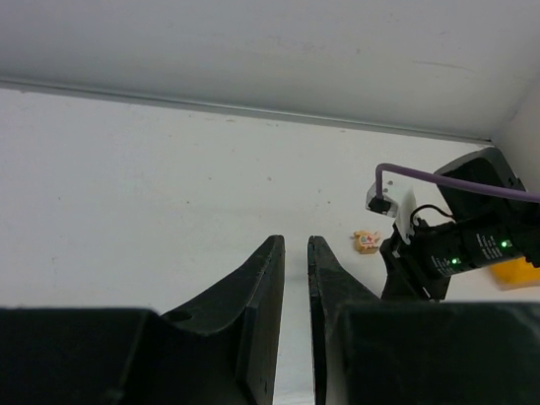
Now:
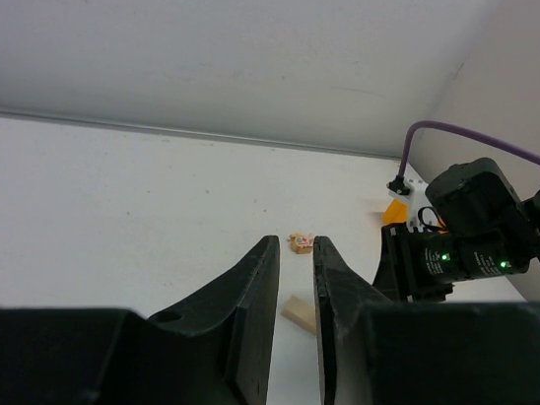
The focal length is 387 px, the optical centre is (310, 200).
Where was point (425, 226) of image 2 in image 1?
moved
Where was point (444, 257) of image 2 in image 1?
moved
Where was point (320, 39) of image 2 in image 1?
[404, 7]
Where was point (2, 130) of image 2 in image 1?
[75, 110]
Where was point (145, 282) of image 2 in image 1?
[200, 279]
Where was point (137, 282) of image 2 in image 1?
[192, 279]
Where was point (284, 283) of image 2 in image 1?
hidden
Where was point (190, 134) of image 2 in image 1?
[256, 113]
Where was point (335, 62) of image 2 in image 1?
[419, 33]
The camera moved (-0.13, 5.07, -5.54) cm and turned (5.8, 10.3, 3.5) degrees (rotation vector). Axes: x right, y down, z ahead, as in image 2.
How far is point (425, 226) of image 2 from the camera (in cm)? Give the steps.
In image 1: it moved, so can't triangulate
Depth by eye ~ 43.0 cm
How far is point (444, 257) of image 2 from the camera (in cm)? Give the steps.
In image 1: it moved, so can't triangulate
Depth by eye ~ 40.4 cm
